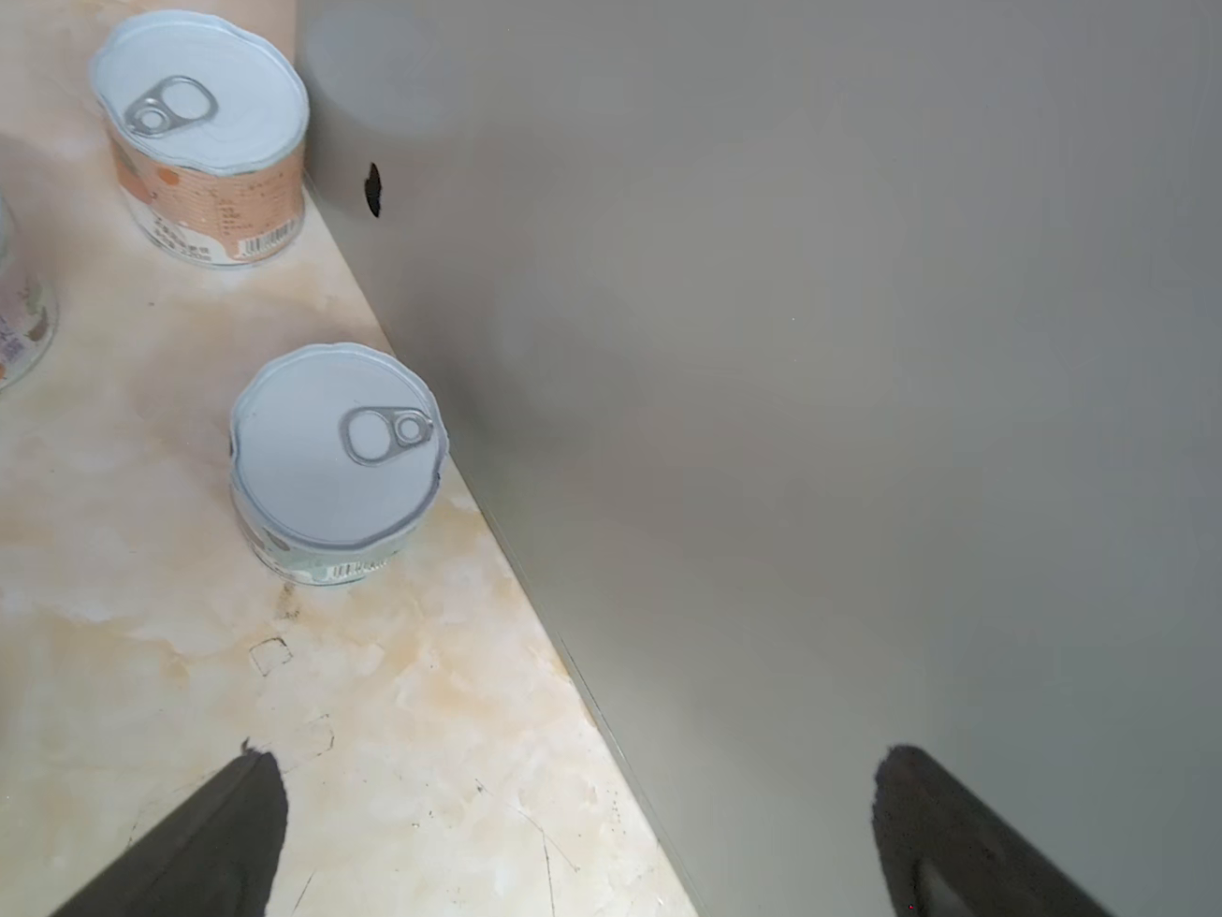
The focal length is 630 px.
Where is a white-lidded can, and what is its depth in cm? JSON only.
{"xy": [337, 461], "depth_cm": 22.1}
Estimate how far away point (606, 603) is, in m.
0.233
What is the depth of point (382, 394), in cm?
23.6
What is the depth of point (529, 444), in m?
0.234
